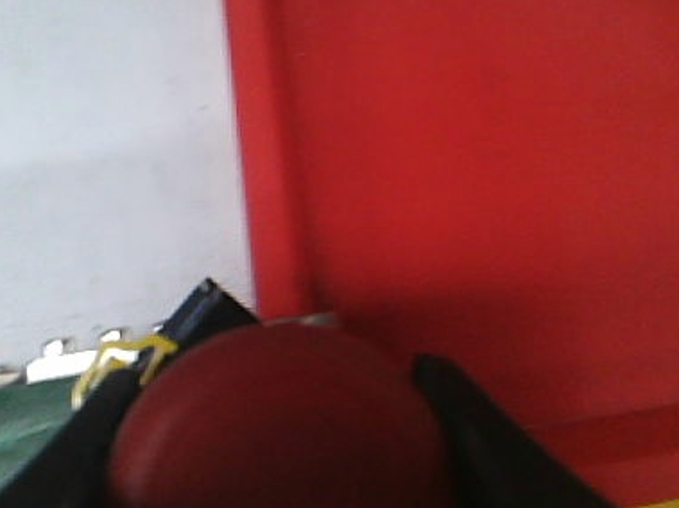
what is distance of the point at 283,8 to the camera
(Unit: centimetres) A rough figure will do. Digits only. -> 32
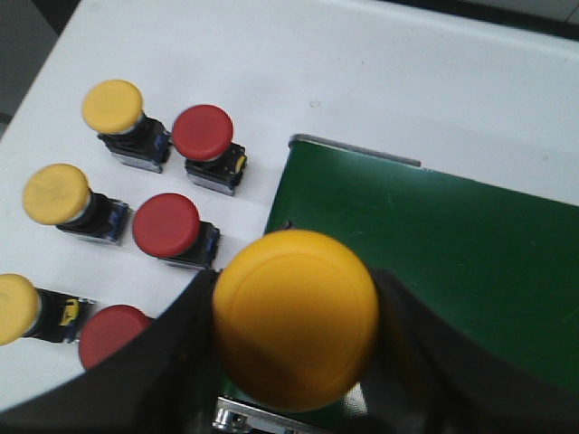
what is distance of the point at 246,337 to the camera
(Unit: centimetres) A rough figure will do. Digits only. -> 10
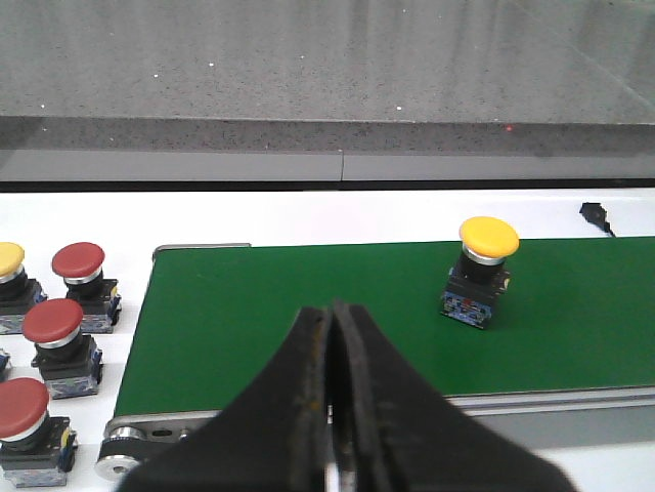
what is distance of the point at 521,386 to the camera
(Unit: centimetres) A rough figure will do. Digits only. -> 33
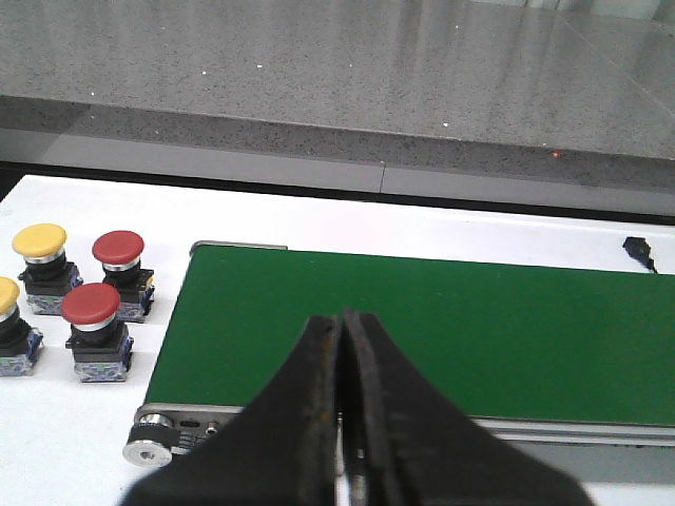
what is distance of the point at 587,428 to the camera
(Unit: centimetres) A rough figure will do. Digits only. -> 33
